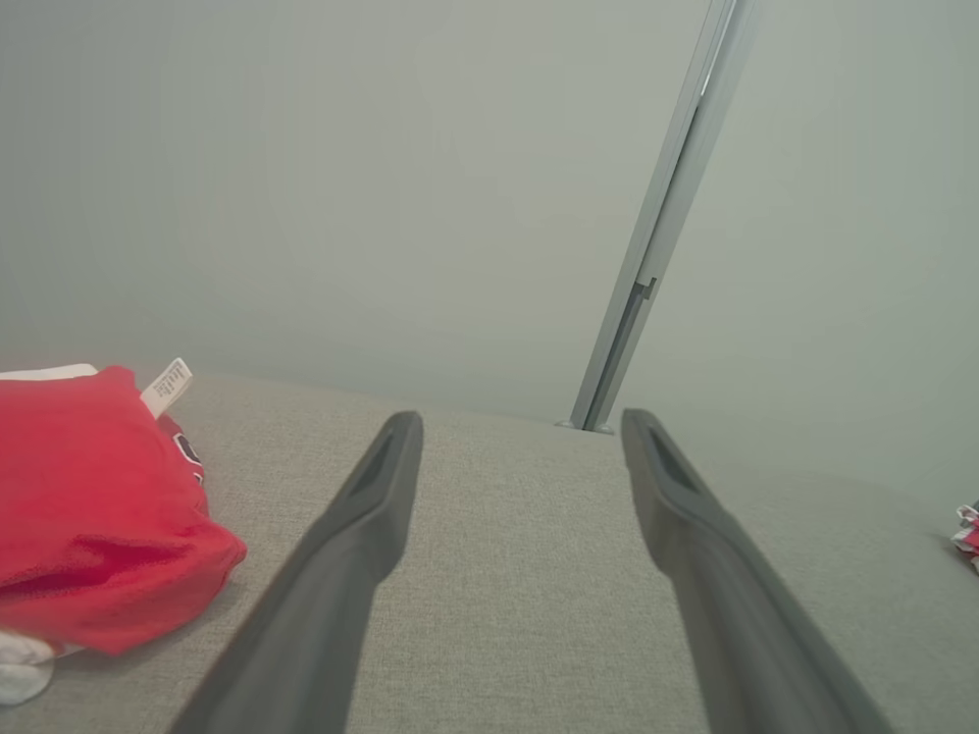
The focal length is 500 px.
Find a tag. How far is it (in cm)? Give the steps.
Location: (169, 383)
Opposite edges: (147, 408), (187, 367)
Apparent size = √((187 - 147)² + (408 - 367)²) = 57 px
Actual size ≈ 3.1 cm
Depth = focal length · actual size / apparent size = 500 · 3.1 / 57 = 27.2 cm
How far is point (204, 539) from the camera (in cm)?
21.7
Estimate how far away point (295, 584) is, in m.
0.064
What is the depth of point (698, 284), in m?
0.792
